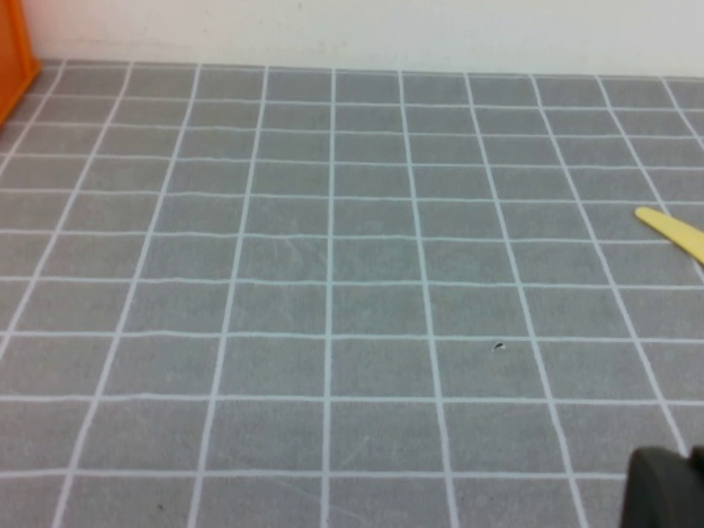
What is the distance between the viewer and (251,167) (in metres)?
0.48

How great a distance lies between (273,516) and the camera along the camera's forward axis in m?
0.29

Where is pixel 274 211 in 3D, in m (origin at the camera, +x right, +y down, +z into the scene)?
(-0.044, -0.030, 0.446)

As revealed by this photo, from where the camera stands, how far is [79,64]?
58.0 centimetres

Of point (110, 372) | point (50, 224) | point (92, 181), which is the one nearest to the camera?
point (110, 372)

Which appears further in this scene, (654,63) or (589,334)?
(654,63)

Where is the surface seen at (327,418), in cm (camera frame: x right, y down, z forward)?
(-1.0, 6.5, 32.8)

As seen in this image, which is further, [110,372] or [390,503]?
[110,372]

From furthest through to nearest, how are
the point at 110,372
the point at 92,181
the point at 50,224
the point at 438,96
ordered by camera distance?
1. the point at 438,96
2. the point at 92,181
3. the point at 50,224
4. the point at 110,372

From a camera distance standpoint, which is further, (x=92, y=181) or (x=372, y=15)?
(x=372, y=15)

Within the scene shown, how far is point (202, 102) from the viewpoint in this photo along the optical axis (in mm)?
544

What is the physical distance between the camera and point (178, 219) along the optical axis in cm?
43.7

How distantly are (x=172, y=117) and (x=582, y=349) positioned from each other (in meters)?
0.31

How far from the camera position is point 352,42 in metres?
0.58

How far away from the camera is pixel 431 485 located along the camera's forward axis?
30.3 cm

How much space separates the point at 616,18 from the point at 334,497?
1.380 feet

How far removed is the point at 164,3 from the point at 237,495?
38.8cm

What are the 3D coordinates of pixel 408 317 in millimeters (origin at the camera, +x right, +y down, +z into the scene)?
(27, 26, 378)

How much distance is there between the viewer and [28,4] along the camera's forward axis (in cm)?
55.9

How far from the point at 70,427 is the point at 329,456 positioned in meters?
0.11

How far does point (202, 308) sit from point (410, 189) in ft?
0.50

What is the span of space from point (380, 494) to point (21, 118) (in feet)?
1.19

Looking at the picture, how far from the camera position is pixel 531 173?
1.582 ft
